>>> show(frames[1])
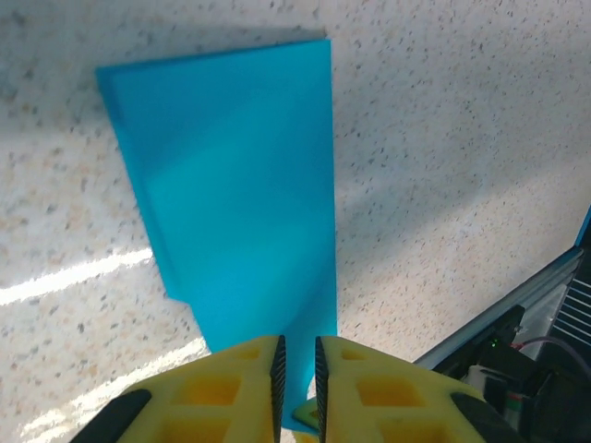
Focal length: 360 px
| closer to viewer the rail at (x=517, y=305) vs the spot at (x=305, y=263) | The spot at (x=305, y=263) |
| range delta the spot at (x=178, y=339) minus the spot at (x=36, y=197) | 5.9 cm |
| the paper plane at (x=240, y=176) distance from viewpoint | 15.9 cm |
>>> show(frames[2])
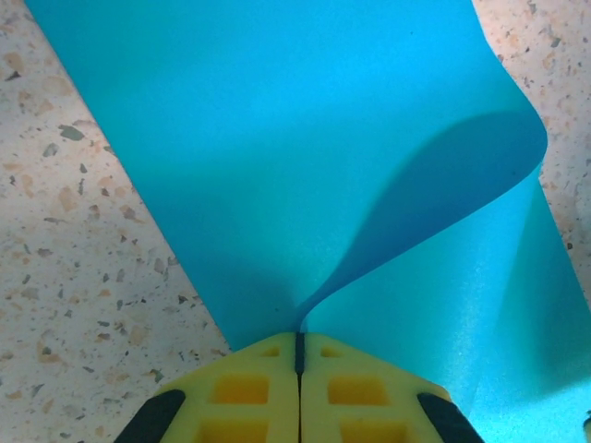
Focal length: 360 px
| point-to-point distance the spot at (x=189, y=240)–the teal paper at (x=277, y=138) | 3.3 cm |
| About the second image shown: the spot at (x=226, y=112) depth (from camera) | 8.6 cm |
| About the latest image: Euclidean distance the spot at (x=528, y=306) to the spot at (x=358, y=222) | 6.0 cm |
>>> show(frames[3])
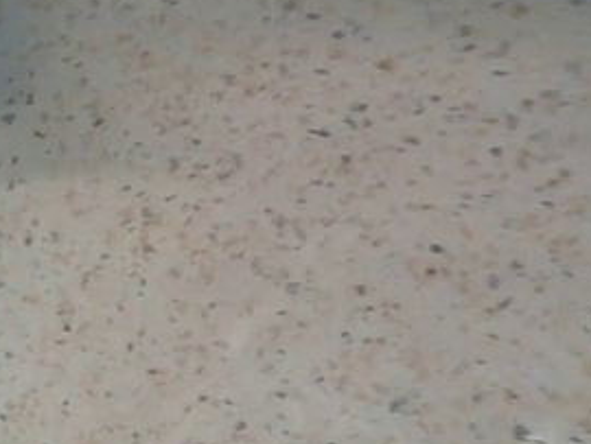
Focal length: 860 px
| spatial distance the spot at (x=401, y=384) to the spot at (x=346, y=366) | 1.4 cm |
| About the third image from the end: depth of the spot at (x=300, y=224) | 19.2 cm |
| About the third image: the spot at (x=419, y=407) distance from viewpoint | 19.7 cm |
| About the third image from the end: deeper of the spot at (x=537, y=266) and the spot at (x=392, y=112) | The spot at (x=537, y=266) |
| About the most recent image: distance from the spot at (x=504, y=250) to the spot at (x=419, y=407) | 4.3 cm |
